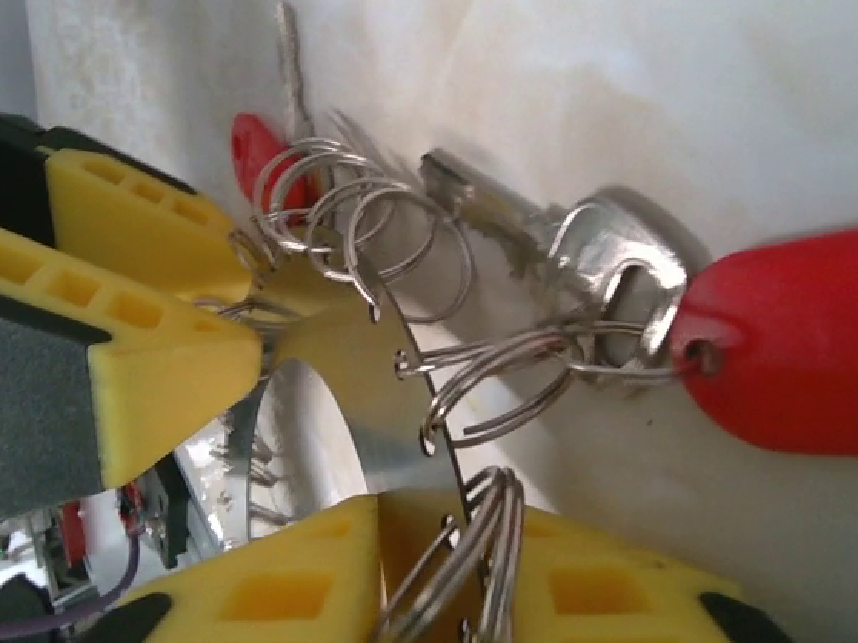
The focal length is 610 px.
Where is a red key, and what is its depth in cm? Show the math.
Pixel: (812, 325)
Endpoints: (798, 240), (798, 451)
Apparent size = 451 - 240 = 211 px
Physical size ≈ 2.1 cm
Depth = focal length * physical size / apparent size = 610 * 2.1 / 211 = 6.1 cm
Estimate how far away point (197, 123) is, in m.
0.194
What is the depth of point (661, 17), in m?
0.069
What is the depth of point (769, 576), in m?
0.070
